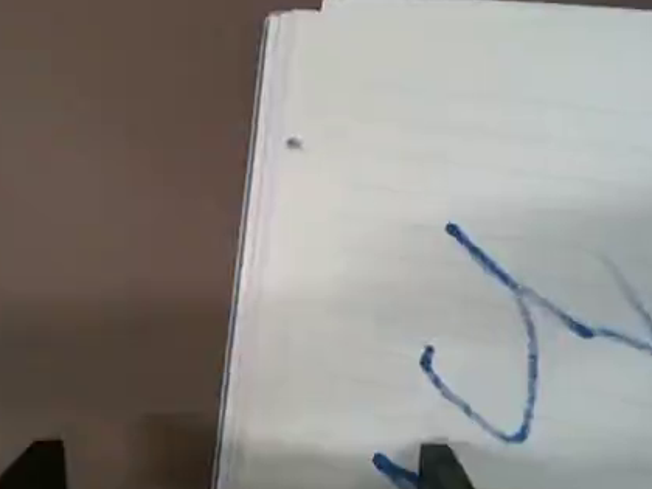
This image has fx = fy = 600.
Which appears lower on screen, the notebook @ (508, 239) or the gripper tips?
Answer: the gripper tips
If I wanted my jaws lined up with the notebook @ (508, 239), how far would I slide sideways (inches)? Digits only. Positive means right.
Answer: +2.5
